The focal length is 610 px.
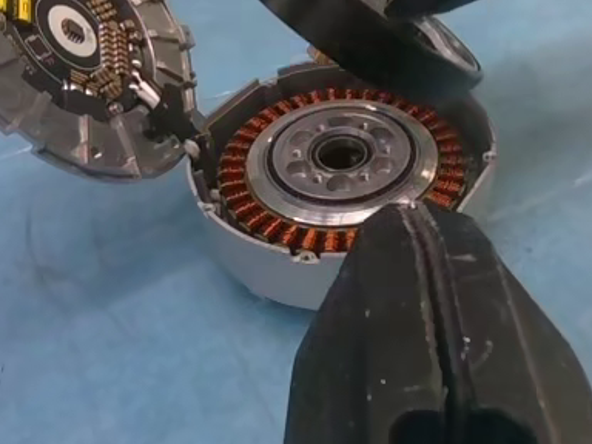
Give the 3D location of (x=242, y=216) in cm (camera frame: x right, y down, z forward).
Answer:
(-1.5, -0.2, 17.8)

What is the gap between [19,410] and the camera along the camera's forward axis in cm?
17.1

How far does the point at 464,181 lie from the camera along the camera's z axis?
6.96 inches

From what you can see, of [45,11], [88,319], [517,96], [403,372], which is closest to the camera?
[403,372]

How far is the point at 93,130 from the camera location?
157 millimetres

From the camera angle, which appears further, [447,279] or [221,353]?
[221,353]

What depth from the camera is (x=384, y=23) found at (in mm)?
140

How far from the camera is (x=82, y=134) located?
0.154 meters

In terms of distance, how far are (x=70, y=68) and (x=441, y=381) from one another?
13.9 cm

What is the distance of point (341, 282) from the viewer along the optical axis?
0.079 metres

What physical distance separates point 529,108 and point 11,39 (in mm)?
188

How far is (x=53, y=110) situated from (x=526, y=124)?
0.563ft

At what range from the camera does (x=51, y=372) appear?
17.9 centimetres

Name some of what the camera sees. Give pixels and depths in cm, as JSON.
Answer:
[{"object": "motor housing", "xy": [309, 255], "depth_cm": 16.0}]

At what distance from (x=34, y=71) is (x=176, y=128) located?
1.74 inches

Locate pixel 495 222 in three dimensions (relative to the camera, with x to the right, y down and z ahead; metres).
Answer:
(0.067, 0.000, 0.198)

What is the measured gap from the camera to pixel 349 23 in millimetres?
139

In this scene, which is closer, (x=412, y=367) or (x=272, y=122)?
(x=412, y=367)
